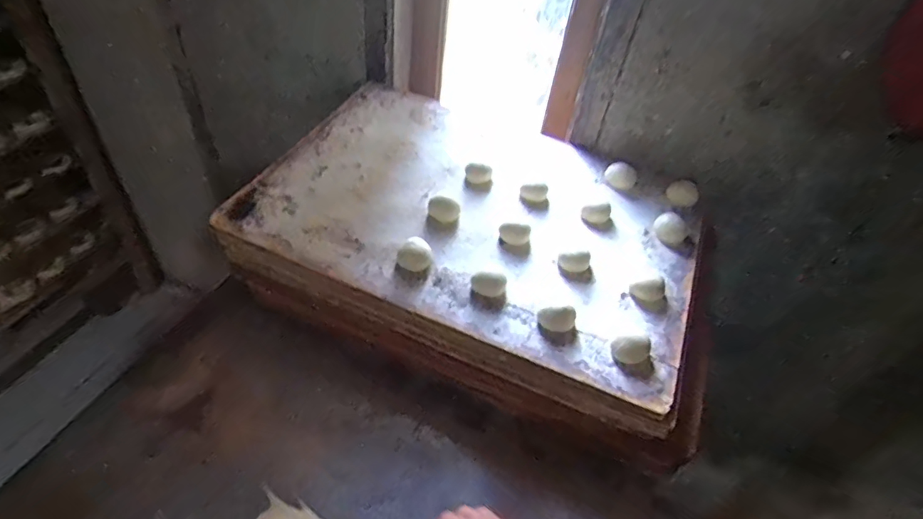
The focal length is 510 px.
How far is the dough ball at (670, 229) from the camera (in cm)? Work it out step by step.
Edge pixels: (658, 215), (682, 243)
Actual size ≈ 4.9 cm
Size in the image = √((682 − 658)² + (243 − 215)²) = 37 px
Distance = focal length × actual size ÷ size in the image = 510 × 4.9 ÷ 37 = 67.5 cm
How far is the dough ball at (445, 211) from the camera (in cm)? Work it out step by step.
Edge pixels: (427, 209), (460, 209)
Actual size ≈ 4.6 cm
Size in the image = 460 − 427 = 33 px
Distance = focal length × actual size ÷ size in the image = 510 × 4.6 ÷ 33 = 71.1 cm
